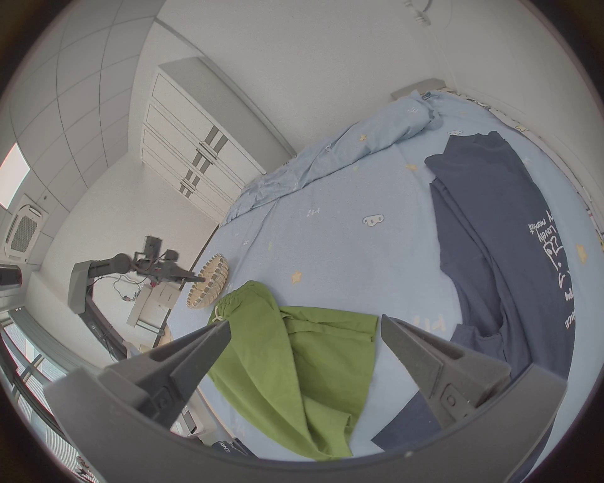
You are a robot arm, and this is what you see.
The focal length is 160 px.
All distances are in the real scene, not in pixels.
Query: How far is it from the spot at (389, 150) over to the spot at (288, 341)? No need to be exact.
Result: 0.6 m
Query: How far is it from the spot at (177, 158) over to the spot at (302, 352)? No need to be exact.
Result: 2.3 m
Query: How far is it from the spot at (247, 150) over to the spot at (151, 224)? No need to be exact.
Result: 2.2 m
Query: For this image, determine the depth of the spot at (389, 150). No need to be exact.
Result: 0.5 m
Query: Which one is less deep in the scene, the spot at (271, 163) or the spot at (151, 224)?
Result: The spot at (271, 163)
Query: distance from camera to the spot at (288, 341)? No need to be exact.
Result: 0.3 m
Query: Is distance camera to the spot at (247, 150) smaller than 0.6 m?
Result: No
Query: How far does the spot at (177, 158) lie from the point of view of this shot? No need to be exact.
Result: 1.5 m
